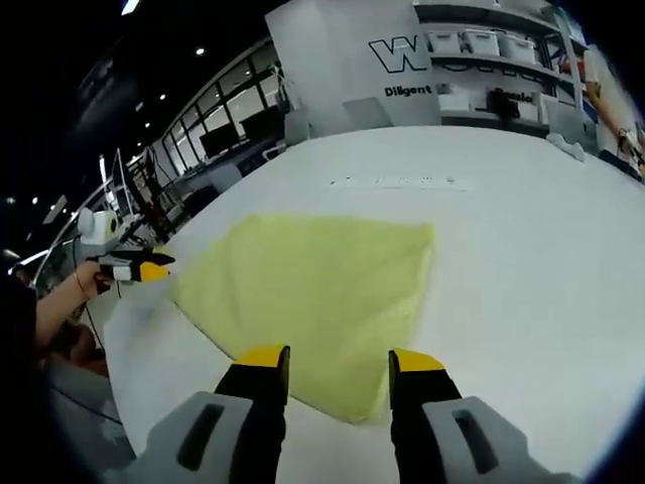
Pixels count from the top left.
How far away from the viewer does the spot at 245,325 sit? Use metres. Roughly 0.199 m
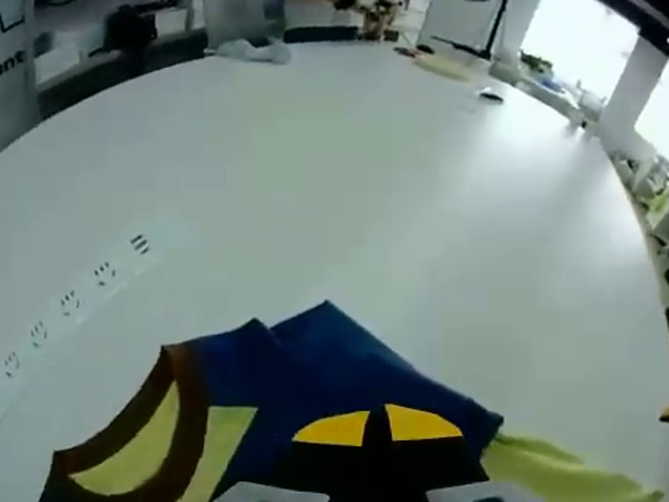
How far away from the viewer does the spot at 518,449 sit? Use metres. Roughly 0.150 m
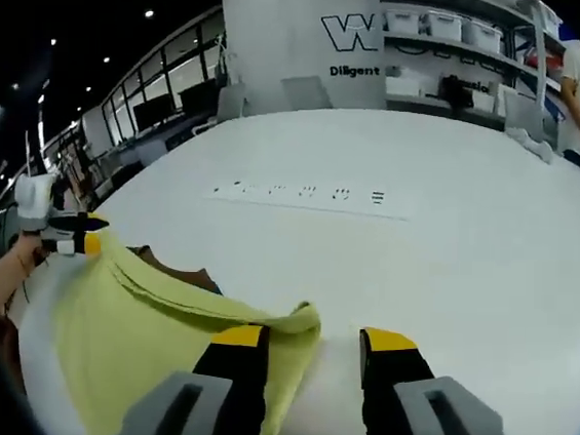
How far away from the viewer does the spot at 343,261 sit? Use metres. Roughly 0.169 m
